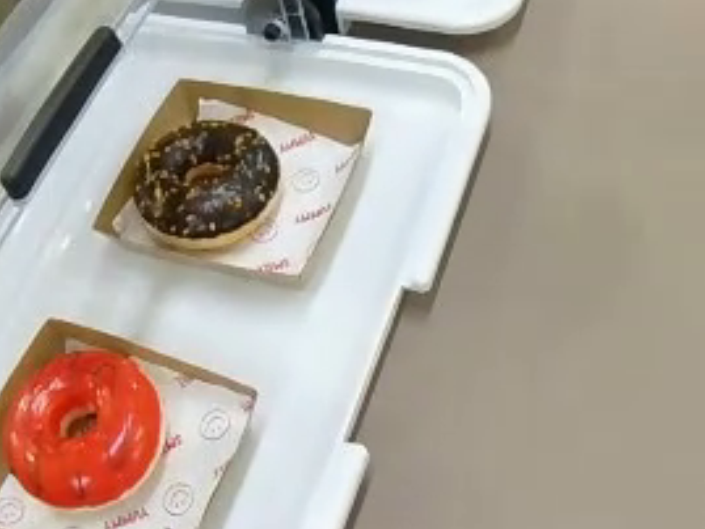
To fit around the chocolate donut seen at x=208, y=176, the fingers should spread 8.7 cm.
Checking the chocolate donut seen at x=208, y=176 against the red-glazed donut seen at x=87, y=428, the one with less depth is the red-glazed donut.
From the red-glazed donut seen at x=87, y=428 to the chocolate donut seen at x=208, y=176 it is 17.6 cm.
